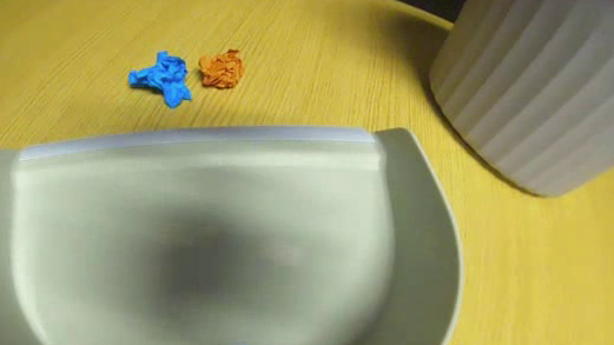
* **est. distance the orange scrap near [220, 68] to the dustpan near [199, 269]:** 185 mm
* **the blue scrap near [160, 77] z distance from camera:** 251 mm
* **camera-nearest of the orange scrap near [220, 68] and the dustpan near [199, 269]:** the dustpan
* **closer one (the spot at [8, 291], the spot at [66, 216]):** the spot at [8, 291]
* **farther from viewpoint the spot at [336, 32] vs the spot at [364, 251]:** the spot at [336, 32]
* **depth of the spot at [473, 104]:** 304 mm
